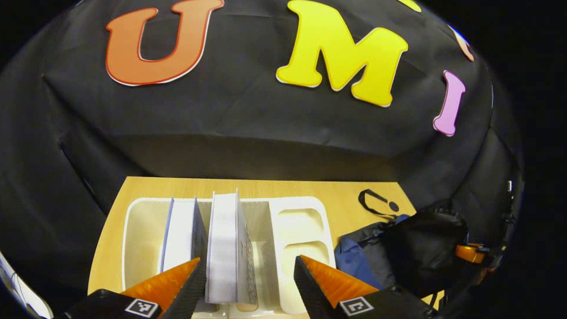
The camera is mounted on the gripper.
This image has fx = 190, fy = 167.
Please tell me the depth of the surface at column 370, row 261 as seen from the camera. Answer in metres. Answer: 0.377 metres
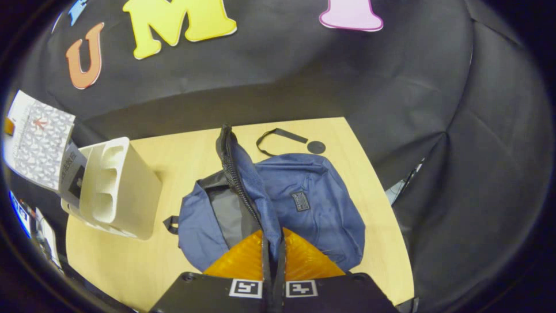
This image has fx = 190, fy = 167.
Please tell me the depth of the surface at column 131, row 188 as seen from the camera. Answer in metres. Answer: 0.336 metres
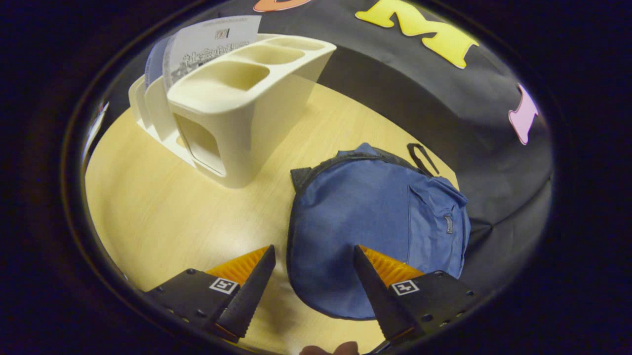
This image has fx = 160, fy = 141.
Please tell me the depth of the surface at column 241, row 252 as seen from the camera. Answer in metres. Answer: 0.188 metres
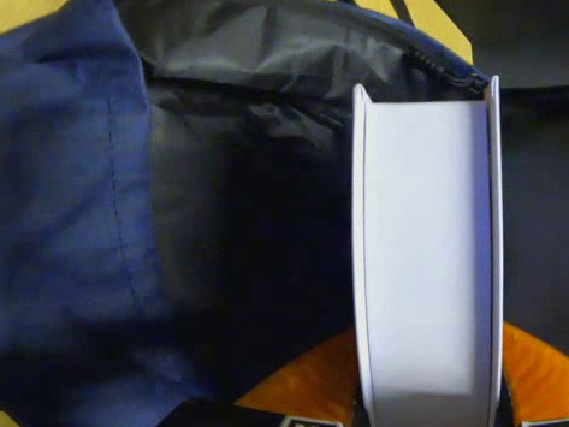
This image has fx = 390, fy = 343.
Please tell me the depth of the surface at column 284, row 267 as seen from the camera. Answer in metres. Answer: 0.183 metres
